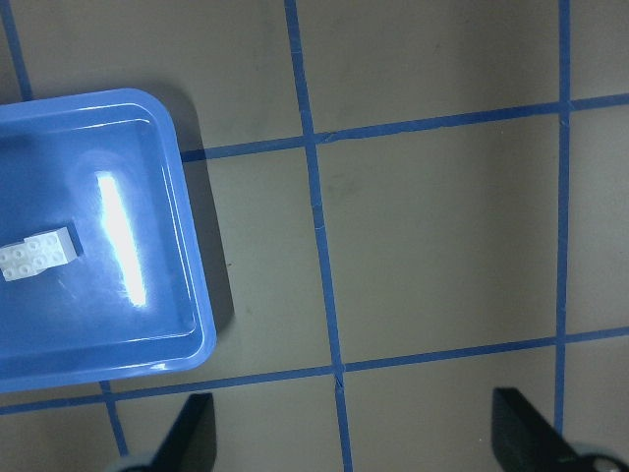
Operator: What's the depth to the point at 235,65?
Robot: 40.5 centimetres
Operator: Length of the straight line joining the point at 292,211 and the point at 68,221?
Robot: 21.4 centimetres
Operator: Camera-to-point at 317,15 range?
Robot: 39.6 centimetres
